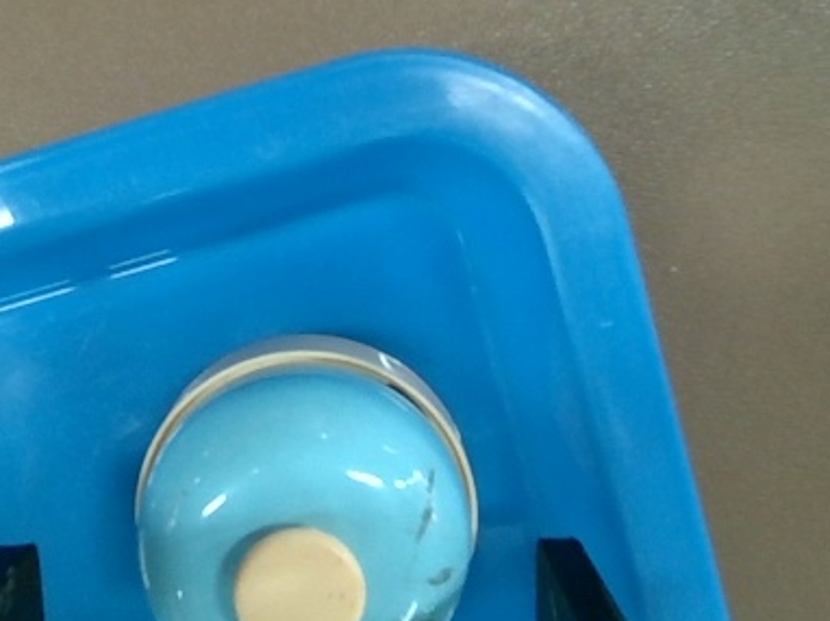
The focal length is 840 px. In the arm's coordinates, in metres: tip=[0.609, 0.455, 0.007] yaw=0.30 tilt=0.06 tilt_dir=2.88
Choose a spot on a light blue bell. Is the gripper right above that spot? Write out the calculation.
Light blue bell: pixel (307, 520)
Where the gripper would land: (288, 556)
Error right in the image: about 0.007 m
Error up in the image: about 0.021 m
Image right, in the arm's axes = (cos(yaw), sin(yaw)) = (cos(0.30), sin(0.30)) = (0.955, 0.296)
Image up, in the arm's axes = (-sin(yaw), cos(yaw)) = (-0.296, 0.955)
Move = error right * image right + error up * image up = 0.007 * (0.955, 0.296) + 0.021 * (-0.296, 0.955) = (0.000, 0.022) m
Target = tip + move = (0.609, 0.455) + (0.000, 0.022) = (0.609, 0.477) m
Distance to move = sqrt(0.000^2 + 0.022^2) = 0.022 m
Lined up (within 0.02 m)? 0.022 >= 0.02, so no
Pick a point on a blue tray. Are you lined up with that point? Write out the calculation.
Blue tray: pixel (598, 226)
Where the gripper would land: (288, 556)
Error right in the image: about 0.053 m
Error up in the image: about 0.065 m
Image right, in the arm's axes = (cos(yaw), sin(yaw)) = (cos(0.30), sin(0.30)) = (0.955, 0.296)
Image up, in the arm's axes = (-sin(yaw), cos(yaw)) = (-0.296, 0.955)
Move = error right * image right + error up * image up = 0.053 * (0.955, 0.296) + 0.065 * (-0.296, 0.955) = (0.031, 0.078) m
Target = tip + move = (0.609, 0.455) + (0.031, 0.078) = (0.640, 0.533) m
Distance to move = sqrt(0.031^2 + 0.078^2) = 0.084 m
Lined up (within 0.02 m)? 0.084 >= 0.02, so no
